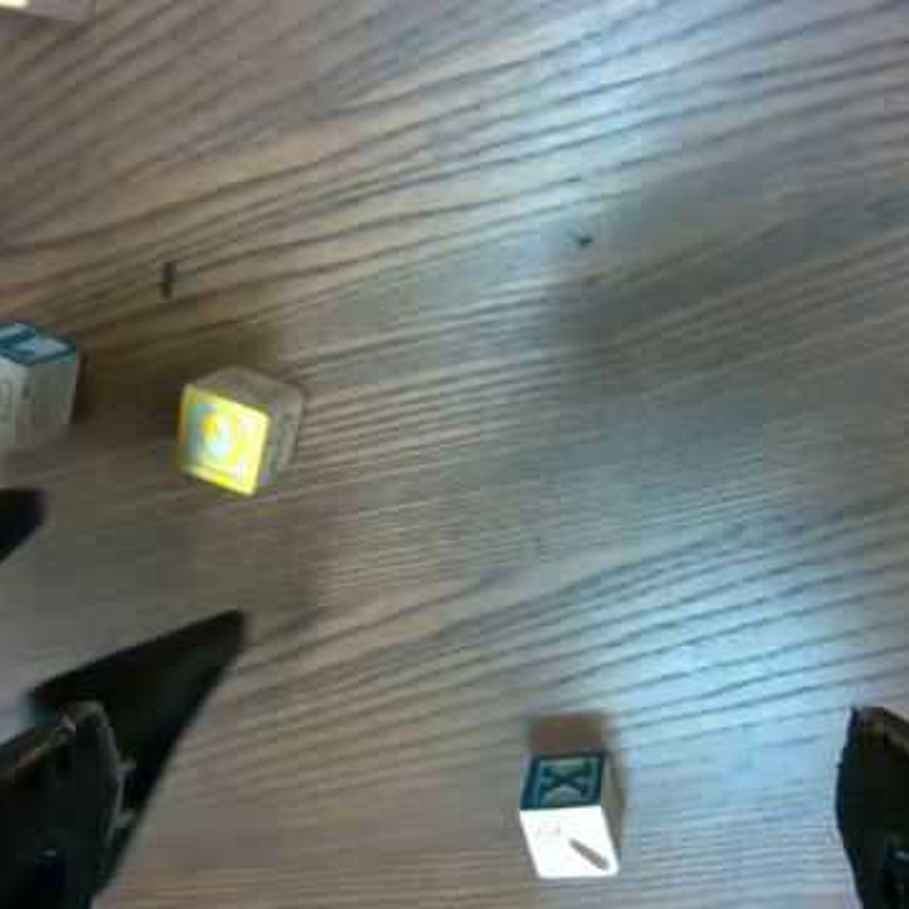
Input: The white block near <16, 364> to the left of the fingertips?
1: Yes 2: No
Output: 1: Yes
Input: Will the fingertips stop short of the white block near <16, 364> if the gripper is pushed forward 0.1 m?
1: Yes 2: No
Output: 1: Yes
